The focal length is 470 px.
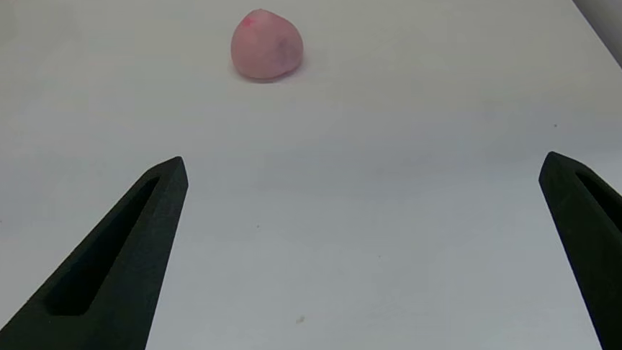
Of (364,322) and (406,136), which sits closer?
(364,322)

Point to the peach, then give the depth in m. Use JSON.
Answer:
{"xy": [267, 44], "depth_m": 0.408}

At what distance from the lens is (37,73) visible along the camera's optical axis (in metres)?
0.45

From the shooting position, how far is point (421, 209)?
319 mm

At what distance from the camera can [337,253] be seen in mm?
298

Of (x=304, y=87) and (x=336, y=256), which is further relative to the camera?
(x=304, y=87)

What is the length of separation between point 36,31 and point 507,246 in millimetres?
501

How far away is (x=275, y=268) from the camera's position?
0.956ft

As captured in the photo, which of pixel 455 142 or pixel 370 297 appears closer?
pixel 370 297

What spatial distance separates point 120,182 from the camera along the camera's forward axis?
34.6 cm

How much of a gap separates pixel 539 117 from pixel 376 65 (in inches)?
5.89

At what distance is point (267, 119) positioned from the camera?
1.276 feet

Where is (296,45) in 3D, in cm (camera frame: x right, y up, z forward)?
(-1.3, 11.7, 42.5)

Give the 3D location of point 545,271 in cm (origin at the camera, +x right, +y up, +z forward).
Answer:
(14.6, -6.0, 28.3)

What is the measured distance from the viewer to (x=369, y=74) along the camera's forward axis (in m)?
0.43

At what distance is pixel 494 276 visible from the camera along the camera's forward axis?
0.928 feet

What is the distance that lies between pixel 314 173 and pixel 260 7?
26.1 cm

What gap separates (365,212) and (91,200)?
7.69 inches
